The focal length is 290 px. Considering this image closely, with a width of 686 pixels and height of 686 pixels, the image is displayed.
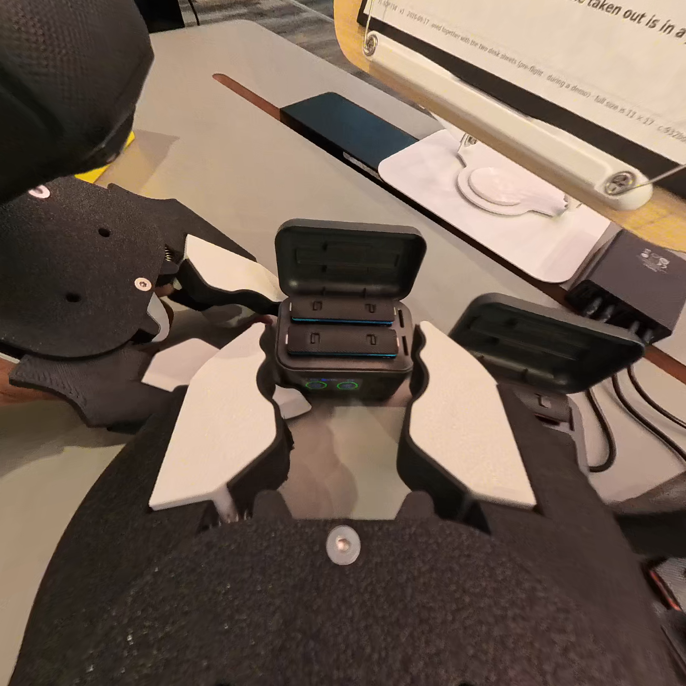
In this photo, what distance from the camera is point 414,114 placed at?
392mm

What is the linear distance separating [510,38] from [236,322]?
24.5 cm

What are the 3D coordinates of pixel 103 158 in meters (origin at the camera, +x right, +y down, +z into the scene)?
(-0.051, -0.039, 0.062)

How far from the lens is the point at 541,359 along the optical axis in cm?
15.2

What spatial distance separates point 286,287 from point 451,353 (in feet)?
0.339

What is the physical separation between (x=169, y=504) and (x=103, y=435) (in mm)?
147

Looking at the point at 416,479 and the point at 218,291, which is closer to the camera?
the point at 416,479

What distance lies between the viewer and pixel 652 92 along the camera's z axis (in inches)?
5.64

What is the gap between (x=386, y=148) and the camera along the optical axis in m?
0.343

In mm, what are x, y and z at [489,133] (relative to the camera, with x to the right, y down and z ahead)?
(94, -133, 184)

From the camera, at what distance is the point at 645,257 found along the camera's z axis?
249 millimetres

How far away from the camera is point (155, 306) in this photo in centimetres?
14.1

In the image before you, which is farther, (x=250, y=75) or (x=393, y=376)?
(x=250, y=75)

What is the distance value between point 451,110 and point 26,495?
0.332 metres

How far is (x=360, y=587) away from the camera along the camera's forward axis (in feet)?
0.146

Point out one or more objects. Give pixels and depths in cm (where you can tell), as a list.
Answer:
- sheet (556, 55): 16.0 cm
- batteries (341, 343): 14.6 cm
- charger (345, 374): 14.9 cm
- black power block (638, 274): 23.8 cm
- yellow bin (128, 144)

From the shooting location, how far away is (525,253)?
27.1 cm

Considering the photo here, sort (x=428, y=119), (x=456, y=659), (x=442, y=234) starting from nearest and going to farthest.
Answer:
1. (x=456, y=659)
2. (x=442, y=234)
3. (x=428, y=119)
